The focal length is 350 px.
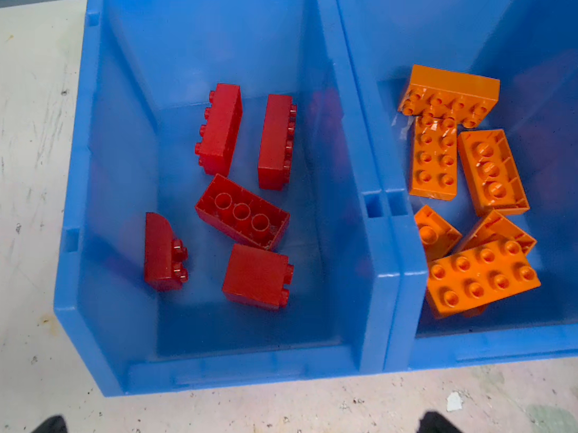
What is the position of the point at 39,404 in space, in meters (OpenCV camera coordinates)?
(-0.175, 0.124, 0.227)

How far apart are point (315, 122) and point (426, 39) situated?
0.109 metres

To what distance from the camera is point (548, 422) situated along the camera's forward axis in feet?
0.799

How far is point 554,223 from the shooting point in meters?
0.260

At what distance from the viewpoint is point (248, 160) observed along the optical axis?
0.297 metres

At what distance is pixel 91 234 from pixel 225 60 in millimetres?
167

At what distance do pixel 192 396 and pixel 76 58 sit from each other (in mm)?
325

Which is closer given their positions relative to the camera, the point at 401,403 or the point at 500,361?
the point at 500,361

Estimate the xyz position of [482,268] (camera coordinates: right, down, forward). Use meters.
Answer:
(0.116, 0.030, 0.235)

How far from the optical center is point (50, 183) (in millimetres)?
287

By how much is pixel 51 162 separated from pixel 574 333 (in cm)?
38.8

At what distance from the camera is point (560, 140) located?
0.250 meters

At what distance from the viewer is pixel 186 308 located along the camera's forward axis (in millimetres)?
253

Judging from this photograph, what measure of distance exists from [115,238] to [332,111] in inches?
5.49

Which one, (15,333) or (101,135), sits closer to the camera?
(101,135)

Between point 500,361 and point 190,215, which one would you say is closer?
point 500,361

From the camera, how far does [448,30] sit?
0.279m

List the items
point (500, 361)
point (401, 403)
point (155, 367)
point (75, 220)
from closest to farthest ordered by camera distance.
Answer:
1. point (75, 220)
2. point (155, 367)
3. point (500, 361)
4. point (401, 403)

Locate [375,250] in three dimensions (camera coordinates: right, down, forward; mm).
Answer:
(35, 14, 157)

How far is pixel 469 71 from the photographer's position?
0.315m

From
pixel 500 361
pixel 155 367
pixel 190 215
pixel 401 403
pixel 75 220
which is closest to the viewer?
pixel 75 220

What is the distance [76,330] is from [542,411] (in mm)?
280

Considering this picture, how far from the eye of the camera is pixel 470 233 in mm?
260
